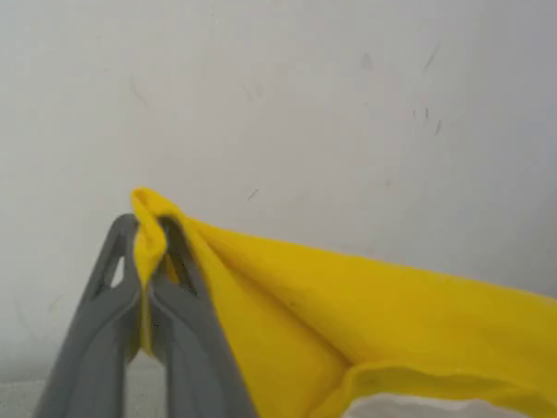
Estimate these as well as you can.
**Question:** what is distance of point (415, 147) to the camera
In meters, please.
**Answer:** 0.486 m

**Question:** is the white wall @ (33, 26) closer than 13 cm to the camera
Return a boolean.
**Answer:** False

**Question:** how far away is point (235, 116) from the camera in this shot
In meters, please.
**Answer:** 0.406 m

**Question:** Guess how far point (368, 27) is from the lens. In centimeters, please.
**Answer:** 39.6 cm

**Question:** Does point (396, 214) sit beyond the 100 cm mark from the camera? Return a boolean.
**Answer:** False

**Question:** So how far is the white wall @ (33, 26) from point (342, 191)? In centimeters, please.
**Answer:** 33.1 cm

